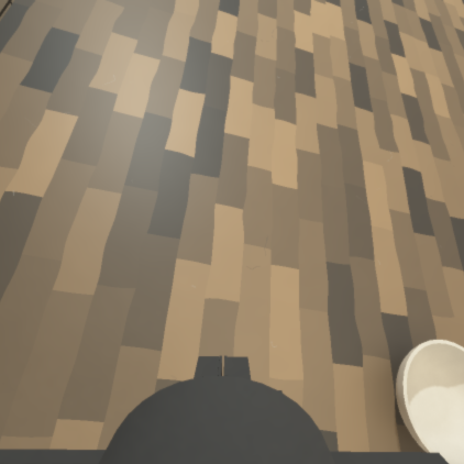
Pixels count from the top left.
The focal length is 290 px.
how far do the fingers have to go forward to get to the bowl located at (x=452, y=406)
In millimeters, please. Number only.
96
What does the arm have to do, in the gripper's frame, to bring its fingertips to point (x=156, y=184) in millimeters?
left by 64; up by 108; forward by 145
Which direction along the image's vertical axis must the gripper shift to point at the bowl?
down
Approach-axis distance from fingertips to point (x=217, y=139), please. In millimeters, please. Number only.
192
